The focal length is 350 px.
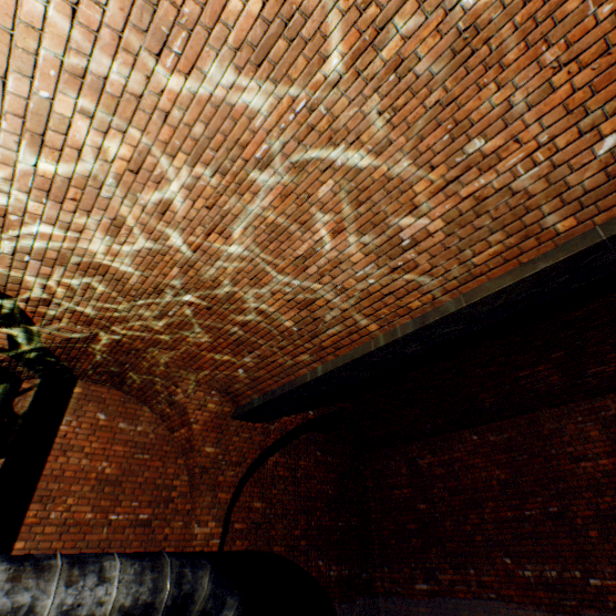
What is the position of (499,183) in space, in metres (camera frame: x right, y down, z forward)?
(1.53, -1.00, 2.77)

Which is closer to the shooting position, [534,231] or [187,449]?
[534,231]

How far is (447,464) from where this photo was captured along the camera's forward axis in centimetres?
817

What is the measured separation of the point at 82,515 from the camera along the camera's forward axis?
5620mm

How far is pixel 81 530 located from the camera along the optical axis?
5542 mm

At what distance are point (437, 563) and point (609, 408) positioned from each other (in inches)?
185

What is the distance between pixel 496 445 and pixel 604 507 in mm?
1907

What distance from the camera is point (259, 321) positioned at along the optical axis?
4.60 m

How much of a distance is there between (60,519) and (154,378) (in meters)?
2.31

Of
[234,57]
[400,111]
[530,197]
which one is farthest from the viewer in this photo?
[530,197]

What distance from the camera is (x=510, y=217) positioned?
297cm

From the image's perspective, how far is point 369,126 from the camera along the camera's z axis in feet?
8.29

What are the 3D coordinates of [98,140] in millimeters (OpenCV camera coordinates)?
(-1487, -1196, 2520)

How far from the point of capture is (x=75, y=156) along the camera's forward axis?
2612 millimetres

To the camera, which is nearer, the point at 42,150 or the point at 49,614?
the point at 42,150

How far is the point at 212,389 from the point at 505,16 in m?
5.95

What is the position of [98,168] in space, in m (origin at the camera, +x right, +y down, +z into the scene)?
(-1.61, -1.07, 2.73)

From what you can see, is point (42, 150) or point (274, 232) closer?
point (42, 150)

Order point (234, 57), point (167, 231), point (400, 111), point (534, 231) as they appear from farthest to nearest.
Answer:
point (167, 231)
point (534, 231)
point (400, 111)
point (234, 57)

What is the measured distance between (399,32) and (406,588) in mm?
9944

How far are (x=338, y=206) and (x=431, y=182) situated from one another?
798mm

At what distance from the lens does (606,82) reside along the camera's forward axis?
217cm

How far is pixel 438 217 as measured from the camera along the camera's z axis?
3.08 m
